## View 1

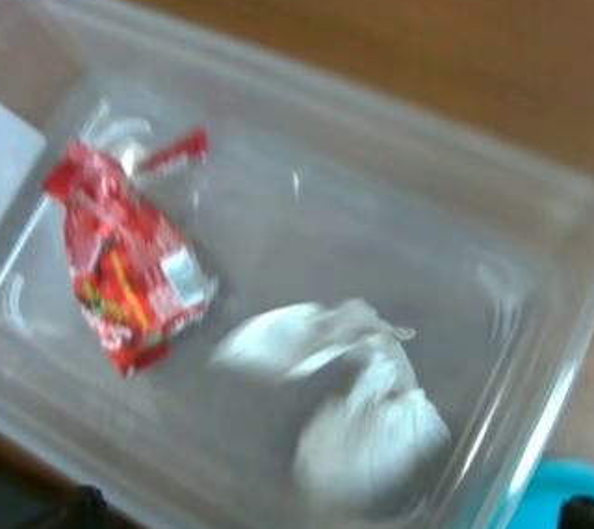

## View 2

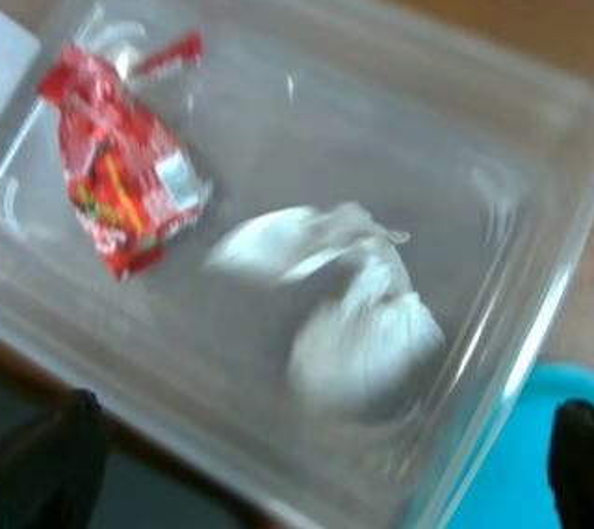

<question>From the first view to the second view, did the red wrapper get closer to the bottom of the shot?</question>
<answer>no</answer>
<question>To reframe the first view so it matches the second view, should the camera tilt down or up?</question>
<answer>down</answer>
